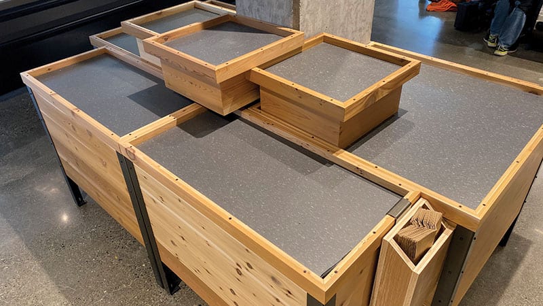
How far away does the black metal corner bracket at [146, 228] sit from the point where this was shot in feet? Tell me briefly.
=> Close to 7.7 feet.
